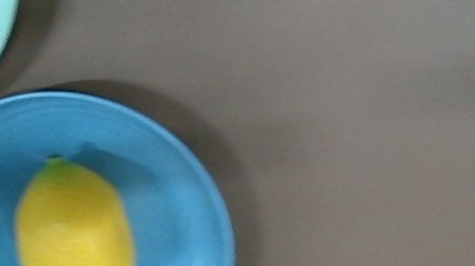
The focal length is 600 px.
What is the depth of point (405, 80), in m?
0.337
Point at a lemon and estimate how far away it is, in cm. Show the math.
Location: (74, 240)
Edges: (18, 250), (126, 219)
Size in pixels = √((126 − 18)² + (250 − 219)²) = 112 px
Actual size ≈ 6.0 cm
Depth = focal length × actual size ÷ size in pixels = 600 × 6.0 ÷ 112 = 32.1 cm
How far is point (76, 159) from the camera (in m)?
0.361
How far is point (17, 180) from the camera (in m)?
0.371
